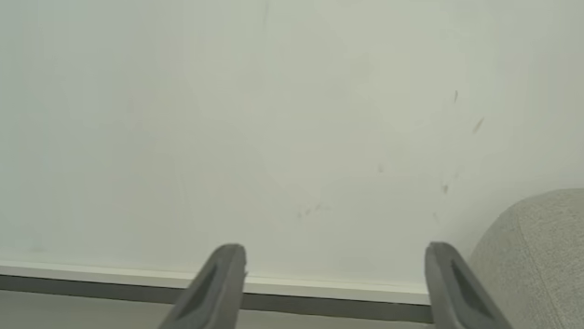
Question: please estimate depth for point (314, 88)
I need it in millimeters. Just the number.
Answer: 595

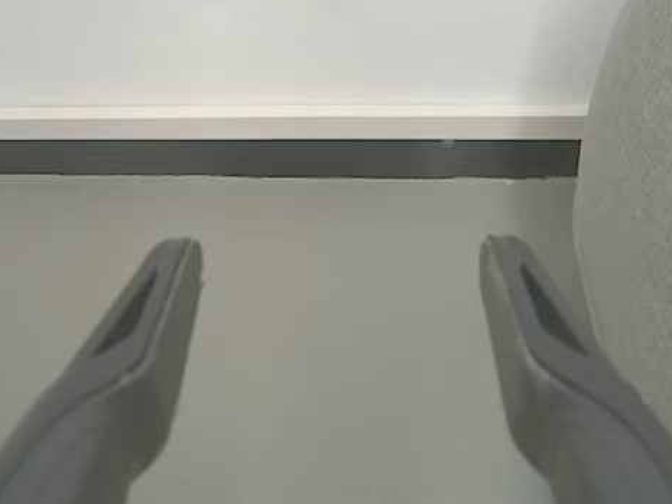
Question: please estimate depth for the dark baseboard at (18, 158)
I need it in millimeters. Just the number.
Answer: 607

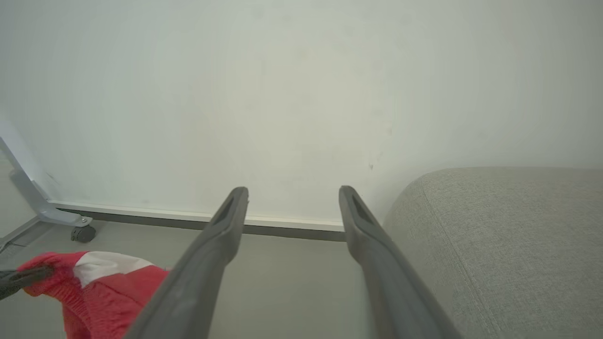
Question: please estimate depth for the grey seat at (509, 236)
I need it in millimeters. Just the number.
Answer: 234

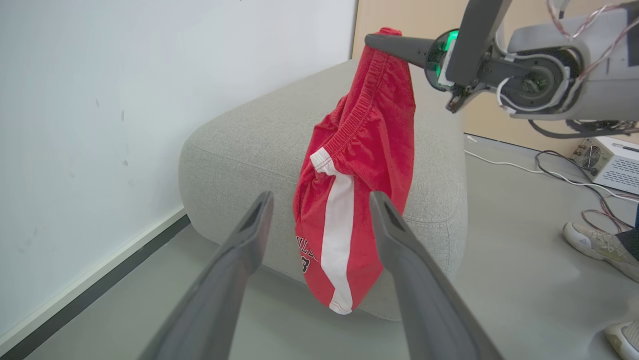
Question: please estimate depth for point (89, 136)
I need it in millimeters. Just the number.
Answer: 415

